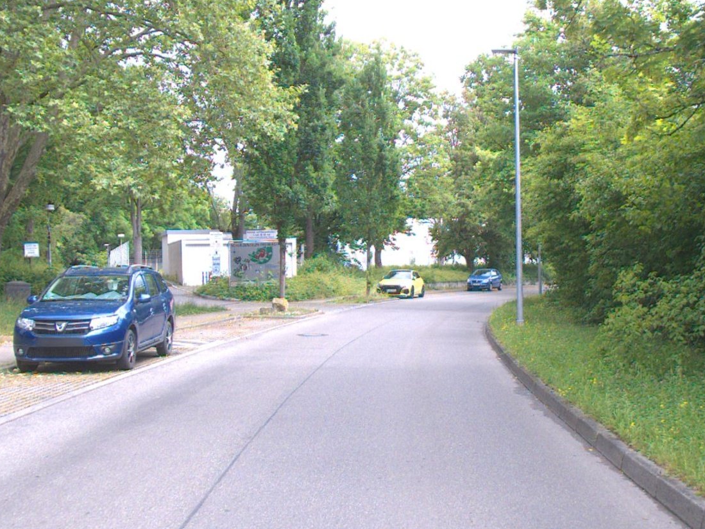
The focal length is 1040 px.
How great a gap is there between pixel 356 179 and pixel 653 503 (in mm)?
42375

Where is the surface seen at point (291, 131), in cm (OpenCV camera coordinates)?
(-198, -414, 3381)

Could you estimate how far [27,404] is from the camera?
11.9 metres

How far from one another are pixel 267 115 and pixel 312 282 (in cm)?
2279

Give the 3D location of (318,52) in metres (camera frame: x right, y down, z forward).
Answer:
(-1.13, -6.76, 34.70)

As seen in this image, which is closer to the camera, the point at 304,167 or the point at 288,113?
the point at 288,113

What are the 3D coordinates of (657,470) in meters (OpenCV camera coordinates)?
(2.24, 1.44, 7.59)

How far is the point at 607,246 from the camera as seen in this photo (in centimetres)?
2166

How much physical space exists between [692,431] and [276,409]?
515cm

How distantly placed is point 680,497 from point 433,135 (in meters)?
63.1

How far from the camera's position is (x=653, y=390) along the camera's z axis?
33.9 ft

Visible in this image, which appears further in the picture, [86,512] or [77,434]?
[77,434]

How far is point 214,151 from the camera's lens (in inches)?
1194

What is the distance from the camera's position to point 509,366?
56.0 ft

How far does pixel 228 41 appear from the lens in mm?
26002

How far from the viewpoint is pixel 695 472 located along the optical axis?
7039 millimetres

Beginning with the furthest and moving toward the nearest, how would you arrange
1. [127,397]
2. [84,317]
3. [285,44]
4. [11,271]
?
[11,271] → [285,44] → [84,317] → [127,397]

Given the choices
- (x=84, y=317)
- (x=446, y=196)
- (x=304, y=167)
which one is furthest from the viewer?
(x=446, y=196)

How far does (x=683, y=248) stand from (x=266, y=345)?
8.71m

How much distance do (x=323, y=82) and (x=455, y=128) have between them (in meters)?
44.1

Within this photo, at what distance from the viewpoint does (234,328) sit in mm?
26558

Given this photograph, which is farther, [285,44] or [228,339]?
[285,44]

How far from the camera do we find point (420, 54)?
236 feet
